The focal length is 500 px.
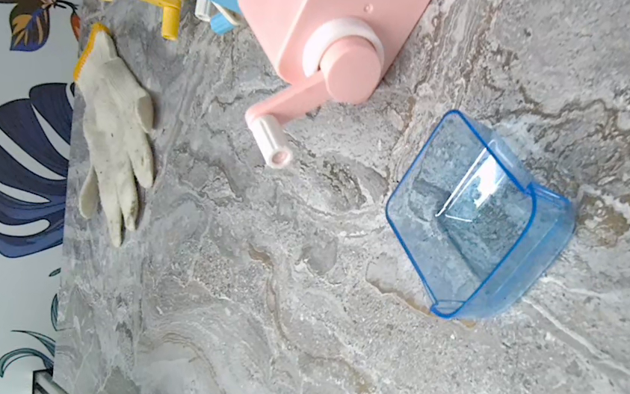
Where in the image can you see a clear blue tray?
[476,216]

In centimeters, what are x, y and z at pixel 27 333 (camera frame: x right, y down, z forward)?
(-32.9, 15.9, 69.7)

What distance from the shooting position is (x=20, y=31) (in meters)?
0.72

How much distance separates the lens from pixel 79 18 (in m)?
0.76

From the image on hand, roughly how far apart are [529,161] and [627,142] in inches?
1.47

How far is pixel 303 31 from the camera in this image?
0.725 feet

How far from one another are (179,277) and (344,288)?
0.19m

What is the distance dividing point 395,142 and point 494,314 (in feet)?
0.32

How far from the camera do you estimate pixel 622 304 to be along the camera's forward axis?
14.2 centimetres

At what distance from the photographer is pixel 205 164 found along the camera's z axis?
0.40 metres

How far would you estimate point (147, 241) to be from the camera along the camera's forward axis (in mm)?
467

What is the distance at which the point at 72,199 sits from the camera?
0.65 metres

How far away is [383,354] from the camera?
22.9 centimetres

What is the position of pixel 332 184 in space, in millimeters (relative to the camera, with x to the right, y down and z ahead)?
(11, -6, 276)

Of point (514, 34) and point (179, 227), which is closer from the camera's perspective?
point (514, 34)

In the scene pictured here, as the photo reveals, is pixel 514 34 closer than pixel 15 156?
Yes

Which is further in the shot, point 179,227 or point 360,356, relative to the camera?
point 179,227

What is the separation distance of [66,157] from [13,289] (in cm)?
15.9
